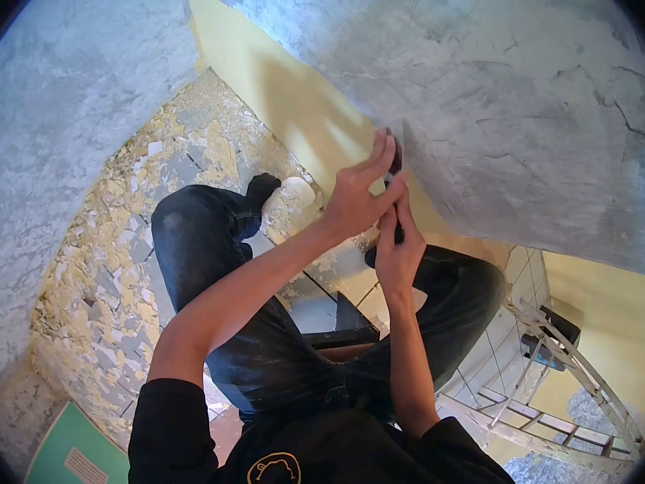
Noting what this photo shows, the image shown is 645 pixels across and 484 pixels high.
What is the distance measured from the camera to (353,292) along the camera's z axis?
94.5 centimetres

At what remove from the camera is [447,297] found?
464mm

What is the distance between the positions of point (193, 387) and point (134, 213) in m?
0.77

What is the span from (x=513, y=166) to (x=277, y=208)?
2.421ft

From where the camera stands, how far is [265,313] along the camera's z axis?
0.38 metres

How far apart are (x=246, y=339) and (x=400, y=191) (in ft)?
1.01

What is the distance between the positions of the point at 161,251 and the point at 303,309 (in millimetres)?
679

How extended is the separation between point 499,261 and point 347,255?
87.3cm

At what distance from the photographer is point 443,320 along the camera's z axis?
0.44m

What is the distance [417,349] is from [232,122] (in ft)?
2.80

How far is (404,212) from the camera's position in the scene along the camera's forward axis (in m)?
0.30

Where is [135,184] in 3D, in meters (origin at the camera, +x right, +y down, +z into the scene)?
(-0.669, -0.212, 0.686)

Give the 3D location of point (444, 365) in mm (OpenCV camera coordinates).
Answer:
(246, 247, 412)

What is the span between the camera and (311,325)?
2.955 ft

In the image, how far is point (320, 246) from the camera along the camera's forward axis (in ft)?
1.00

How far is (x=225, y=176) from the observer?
775 millimetres

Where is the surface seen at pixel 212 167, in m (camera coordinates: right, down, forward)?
(-0.373, -0.255, 0.762)

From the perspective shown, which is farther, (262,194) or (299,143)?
(262,194)

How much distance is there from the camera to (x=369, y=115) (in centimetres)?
31.7
